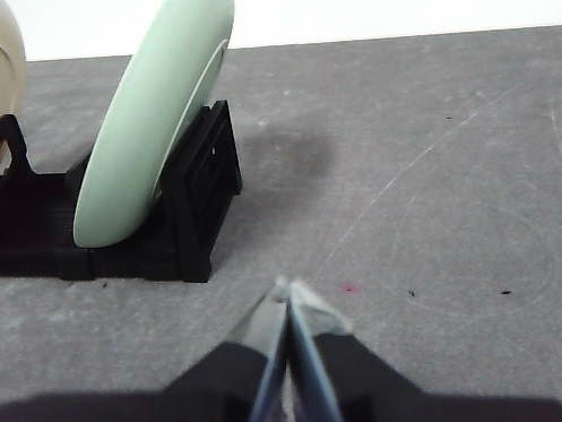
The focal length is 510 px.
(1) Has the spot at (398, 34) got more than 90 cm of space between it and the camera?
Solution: nope
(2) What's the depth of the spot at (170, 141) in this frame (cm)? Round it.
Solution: 27 cm
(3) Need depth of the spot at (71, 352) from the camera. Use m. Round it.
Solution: 0.29 m
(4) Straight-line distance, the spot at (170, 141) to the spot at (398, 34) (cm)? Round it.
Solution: 55 cm
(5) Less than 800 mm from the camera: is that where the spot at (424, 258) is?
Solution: yep
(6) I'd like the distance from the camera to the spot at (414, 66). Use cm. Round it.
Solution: 61 cm
